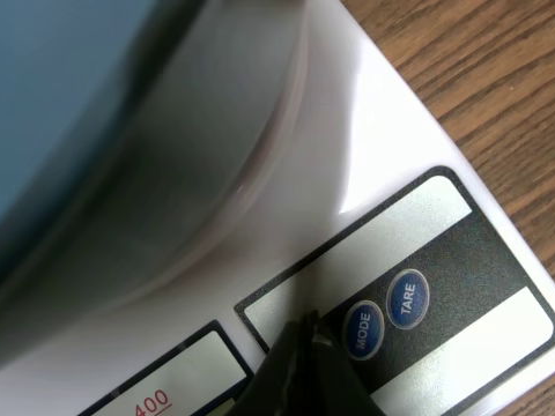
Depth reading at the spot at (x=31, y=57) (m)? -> 0.098 m
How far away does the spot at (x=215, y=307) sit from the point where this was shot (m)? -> 0.103 m
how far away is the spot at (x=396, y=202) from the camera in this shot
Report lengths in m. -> 0.097 m
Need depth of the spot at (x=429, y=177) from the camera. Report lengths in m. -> 0.096 m
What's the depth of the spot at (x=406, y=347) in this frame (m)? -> 0.095 m
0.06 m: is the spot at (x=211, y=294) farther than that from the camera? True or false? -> true
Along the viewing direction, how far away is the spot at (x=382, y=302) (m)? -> 0.096 m
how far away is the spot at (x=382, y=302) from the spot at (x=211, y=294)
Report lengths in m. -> 0.046 m
